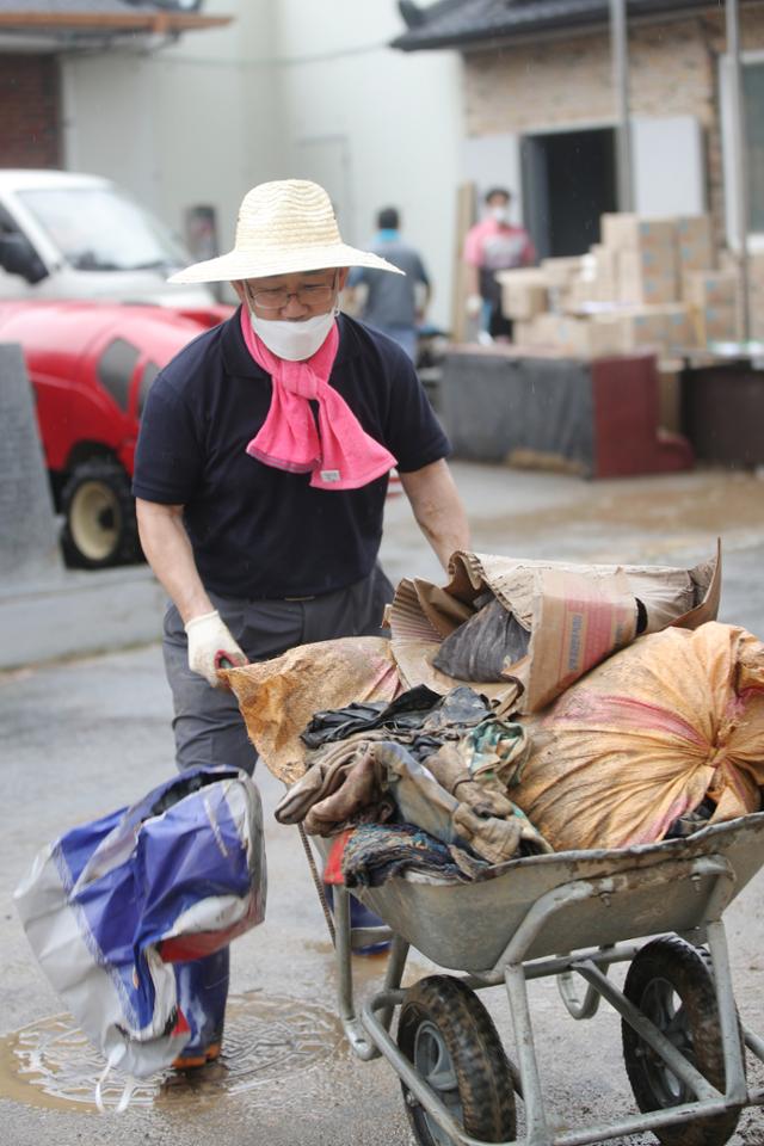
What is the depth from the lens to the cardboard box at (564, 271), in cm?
1450.8
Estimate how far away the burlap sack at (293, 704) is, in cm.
353.5
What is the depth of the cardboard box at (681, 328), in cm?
1353.5
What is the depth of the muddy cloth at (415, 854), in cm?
299.4
